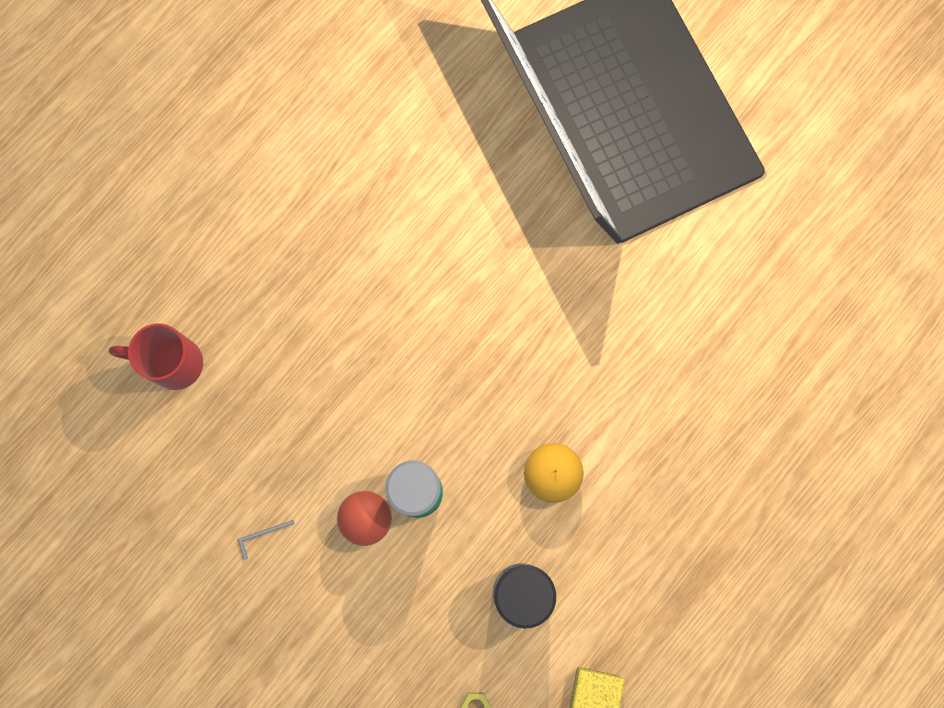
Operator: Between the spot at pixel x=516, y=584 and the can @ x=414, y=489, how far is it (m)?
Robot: It comes to 0.17 metres.
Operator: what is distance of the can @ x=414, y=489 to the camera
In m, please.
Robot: Estimated at 1.31 metres.
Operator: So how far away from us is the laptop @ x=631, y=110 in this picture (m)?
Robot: Its depth is about 1.50 metres.
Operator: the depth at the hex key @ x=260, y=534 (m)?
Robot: About 1.41 metres.
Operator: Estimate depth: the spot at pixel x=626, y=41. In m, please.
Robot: Close to 1.52 metres.
